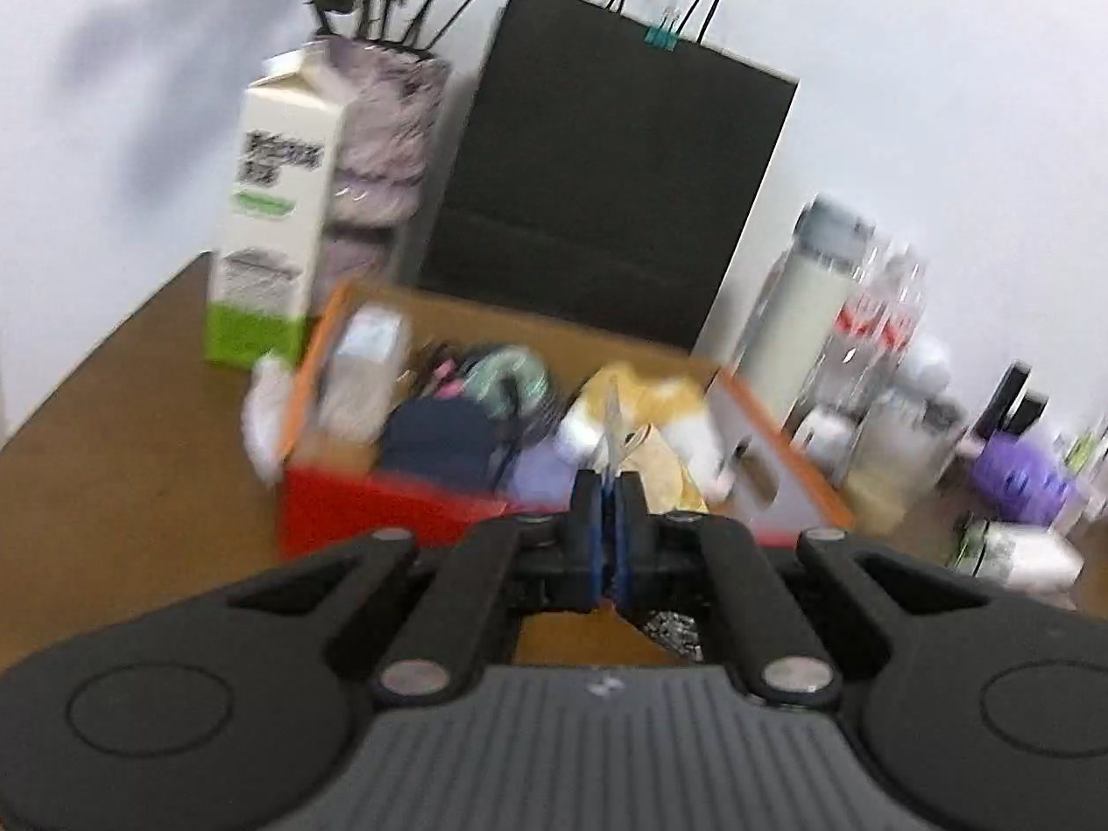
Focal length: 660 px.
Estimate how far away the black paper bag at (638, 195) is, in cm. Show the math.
Real size ≈ 24.7 cm
Edge pixels: (464, 129), (740, 235)
Apparent size = sqrt((740 - 464)^2 + (235 - 129)^2) = 296 px
Distance from the camera = focal length * real size / apparent size = 660 * 24.7 / 296 = 55.1 cm
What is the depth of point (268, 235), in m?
0.387
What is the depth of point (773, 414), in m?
0.578
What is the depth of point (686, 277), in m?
0.565
